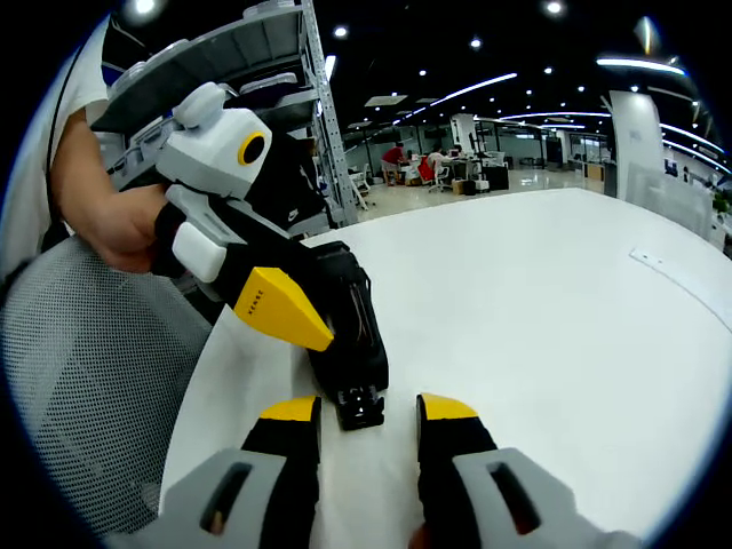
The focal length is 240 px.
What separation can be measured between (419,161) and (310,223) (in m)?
4.958

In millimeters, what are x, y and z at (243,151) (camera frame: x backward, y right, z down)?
(-131, -86, -89)

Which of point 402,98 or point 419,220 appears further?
point 402,98

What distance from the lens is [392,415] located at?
128 millimetres

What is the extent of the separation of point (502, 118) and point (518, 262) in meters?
7.004

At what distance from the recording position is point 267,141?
150 millimetres

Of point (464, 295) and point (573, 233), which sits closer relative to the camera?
point (464, 295)

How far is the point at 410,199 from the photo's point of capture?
4392 millimetres

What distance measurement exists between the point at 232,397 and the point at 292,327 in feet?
0.381

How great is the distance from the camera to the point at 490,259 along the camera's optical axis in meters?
0.274

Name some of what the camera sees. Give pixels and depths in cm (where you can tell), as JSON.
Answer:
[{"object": "mesh chair", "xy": [92, 389]}, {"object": "black tape measure", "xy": [349, 315], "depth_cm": 12.7}]

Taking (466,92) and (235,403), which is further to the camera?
(466,92)

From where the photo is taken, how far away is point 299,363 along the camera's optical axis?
18.4 cm

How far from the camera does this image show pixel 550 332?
0.488 feet

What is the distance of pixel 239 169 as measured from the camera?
141 mm

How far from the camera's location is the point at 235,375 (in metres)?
0.179

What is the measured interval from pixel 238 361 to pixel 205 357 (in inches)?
2.16

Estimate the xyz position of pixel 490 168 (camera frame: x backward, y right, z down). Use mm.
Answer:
(-4116, 2450, -2306)
